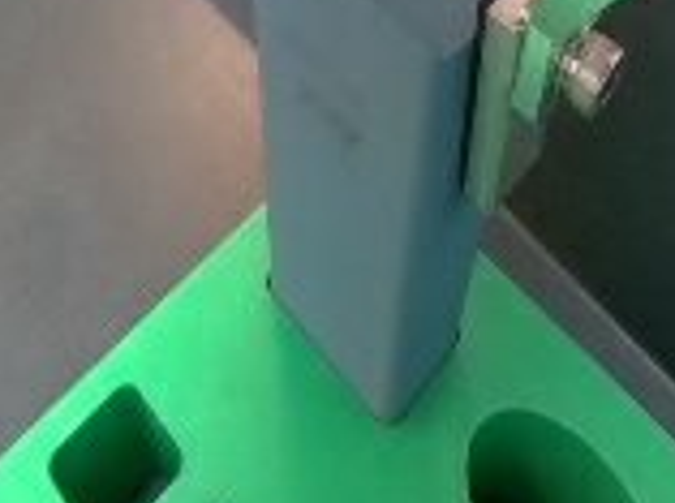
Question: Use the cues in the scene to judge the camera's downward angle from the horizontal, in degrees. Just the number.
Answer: 56

